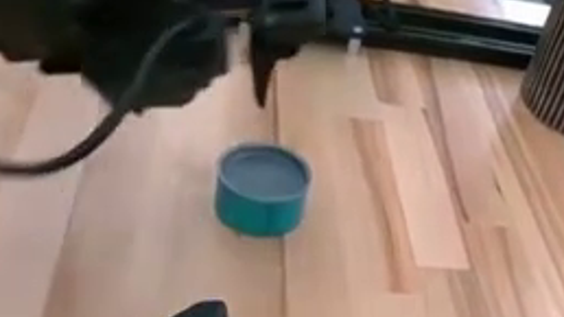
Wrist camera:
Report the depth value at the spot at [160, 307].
approximately 438 mm

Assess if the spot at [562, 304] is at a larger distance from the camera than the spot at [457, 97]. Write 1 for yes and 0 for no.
0

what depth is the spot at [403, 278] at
approximately 482 mm

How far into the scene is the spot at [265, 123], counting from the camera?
approximately 603 mm

